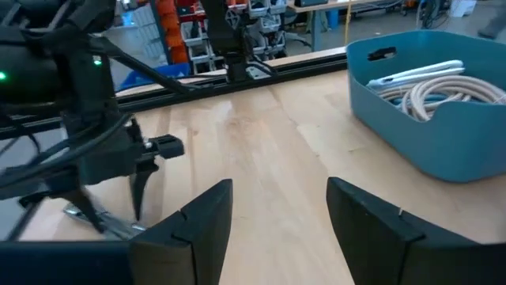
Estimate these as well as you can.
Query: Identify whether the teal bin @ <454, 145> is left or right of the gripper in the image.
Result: From what I can see, right.
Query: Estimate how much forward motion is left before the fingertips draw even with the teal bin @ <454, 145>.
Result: It's 0.168 m.
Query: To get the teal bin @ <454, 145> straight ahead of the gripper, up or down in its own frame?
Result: It's down.
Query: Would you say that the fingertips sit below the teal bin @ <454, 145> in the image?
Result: Yes.
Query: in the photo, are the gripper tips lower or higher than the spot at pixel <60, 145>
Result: In the photo, the gripper tips appear lower than the spot at pixel <60, 145>.
